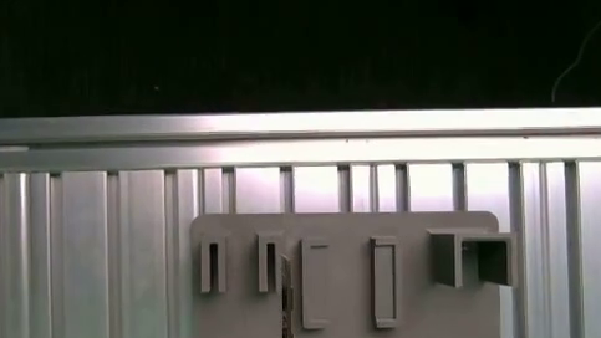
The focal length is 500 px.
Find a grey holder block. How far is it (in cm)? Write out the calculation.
Location: (459, 250)
Edge pixels: (431, 259), (515, 255)
Apparent span = √((515 − 431)² + (259 − 255)²) = 84 px
Physical span ≈ 5.0 cm
Depth = focal length × physical span ÷ apparent span = 500 × 5.0 ÷ 84 = 29.8 cm
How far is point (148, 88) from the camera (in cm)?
114.1
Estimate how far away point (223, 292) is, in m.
0.331
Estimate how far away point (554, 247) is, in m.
0.340
